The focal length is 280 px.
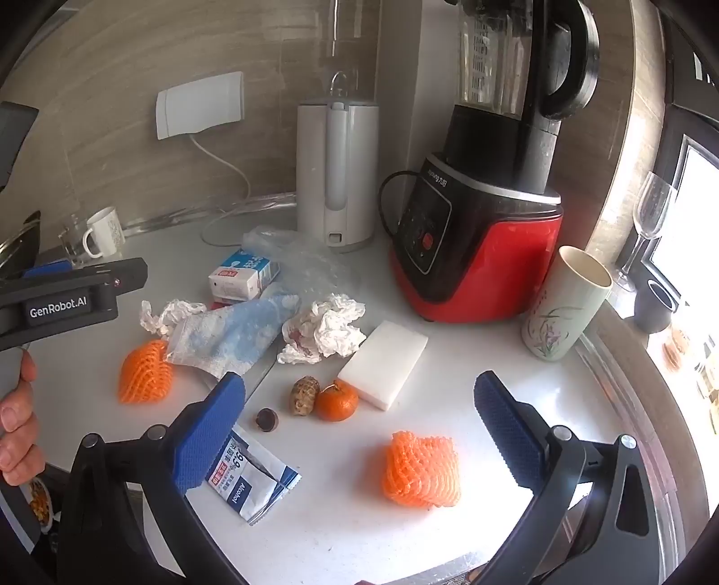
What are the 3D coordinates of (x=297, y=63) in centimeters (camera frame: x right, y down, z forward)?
(-12.5, -47.4, 40.7)

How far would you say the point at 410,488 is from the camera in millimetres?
171

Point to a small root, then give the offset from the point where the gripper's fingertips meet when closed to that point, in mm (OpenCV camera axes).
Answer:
[305,394], offset (-51, 57, 120)

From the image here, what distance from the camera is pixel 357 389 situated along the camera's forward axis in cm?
26.5

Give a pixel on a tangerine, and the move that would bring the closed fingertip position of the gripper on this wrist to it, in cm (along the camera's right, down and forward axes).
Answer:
(337, 400), offset (-2.0, 6.0, 11.5)

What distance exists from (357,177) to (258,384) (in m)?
0.317

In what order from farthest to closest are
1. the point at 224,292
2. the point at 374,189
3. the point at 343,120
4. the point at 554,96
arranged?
the point at 374,189
the point at 224,292
the point at 343,120
the point at 554,96

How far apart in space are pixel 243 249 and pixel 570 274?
42.9cm

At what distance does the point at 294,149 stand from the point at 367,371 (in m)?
0.501

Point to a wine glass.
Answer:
[651,216]

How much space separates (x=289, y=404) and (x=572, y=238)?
0.439m

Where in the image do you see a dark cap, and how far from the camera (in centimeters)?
(265, 420), 23.6 centimeters

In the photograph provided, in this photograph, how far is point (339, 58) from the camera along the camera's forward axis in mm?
417

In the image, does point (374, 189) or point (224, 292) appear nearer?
point (224, 292)

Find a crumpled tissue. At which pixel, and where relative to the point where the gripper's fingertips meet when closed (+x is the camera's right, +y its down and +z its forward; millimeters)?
[327,328], offset (-31, -5, 139)

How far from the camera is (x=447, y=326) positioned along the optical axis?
35.8 cm

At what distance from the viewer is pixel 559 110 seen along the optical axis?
0.169 meters

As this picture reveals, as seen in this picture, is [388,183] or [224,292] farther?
[388,183]

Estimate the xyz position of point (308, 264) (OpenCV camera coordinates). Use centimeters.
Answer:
(-6.4, -4.0, 35.0)

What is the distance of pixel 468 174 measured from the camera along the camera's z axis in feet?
0.879

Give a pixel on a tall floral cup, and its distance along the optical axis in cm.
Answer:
(566, 306), 25.6 cm

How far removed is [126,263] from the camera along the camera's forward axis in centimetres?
11.3

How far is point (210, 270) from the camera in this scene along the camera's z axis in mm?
423
